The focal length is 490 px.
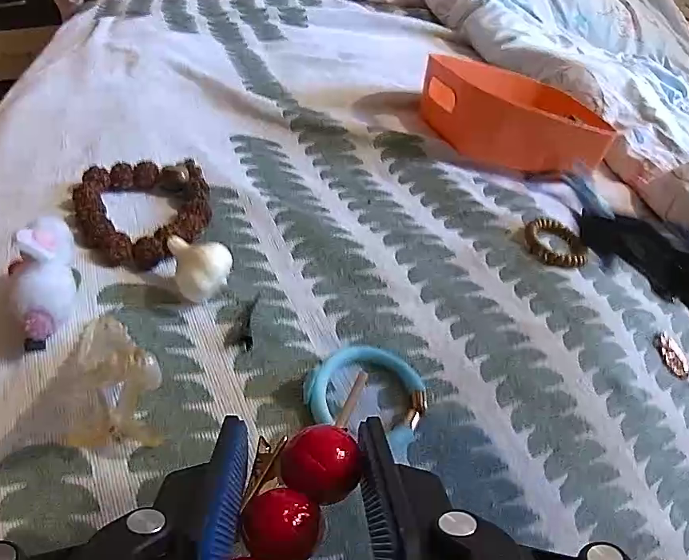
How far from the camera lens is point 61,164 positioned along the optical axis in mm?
322

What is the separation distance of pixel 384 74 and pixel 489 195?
0.878 ft

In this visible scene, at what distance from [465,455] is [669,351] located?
20.1 centimetres

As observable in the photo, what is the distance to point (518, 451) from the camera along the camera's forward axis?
235 mm

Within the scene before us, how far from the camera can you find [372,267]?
1.032ft

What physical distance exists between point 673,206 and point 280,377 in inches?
18.68

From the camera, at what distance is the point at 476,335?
0.938ft

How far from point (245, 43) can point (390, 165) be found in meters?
0.335

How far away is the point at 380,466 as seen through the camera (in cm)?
9.4

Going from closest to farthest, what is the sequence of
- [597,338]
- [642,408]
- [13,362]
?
[13,362]
[642,408]
[597,338]

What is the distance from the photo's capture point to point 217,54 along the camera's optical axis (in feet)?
1.817

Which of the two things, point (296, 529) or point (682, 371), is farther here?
point (682, 371)

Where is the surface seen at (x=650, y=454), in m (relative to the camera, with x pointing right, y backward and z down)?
(0.188, -0.244, 0.100)

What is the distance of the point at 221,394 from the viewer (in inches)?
8.82

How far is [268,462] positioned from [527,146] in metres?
0.405

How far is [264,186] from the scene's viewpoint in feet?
1.202

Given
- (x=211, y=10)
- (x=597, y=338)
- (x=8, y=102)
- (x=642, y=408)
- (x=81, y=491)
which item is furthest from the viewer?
(x=211, y=10)

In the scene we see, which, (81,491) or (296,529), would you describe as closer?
(296,529)

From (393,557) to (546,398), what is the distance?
0.217 m

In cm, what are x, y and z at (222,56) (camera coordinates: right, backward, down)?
(-14.4, -55.1, -27.7)

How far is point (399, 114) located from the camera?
49.4cm

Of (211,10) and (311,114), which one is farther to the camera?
(211,10)

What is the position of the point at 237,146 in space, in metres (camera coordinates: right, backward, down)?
(-0.087, -0.396, -0.112)
